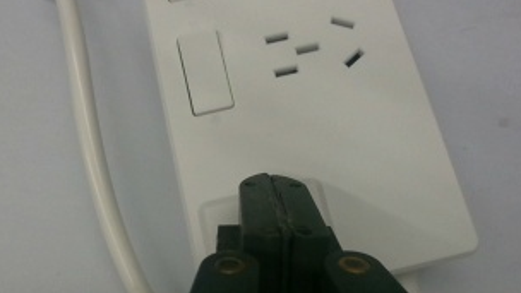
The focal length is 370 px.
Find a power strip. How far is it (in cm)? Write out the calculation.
Pixel: (295, 100)
Endpoints: (173, 145), (425, 95)
Span in pixels = √((425 − 173)² + (145 − 95)²) = 257 px
Actual span ≈ 8.2 cm
Depth = focal length × actual span ÷ span in pixels = 370 × 8.2 ÷ 257 = 11.8 cm
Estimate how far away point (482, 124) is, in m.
0.14
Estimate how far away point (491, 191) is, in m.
0.14
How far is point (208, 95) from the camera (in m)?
0.12
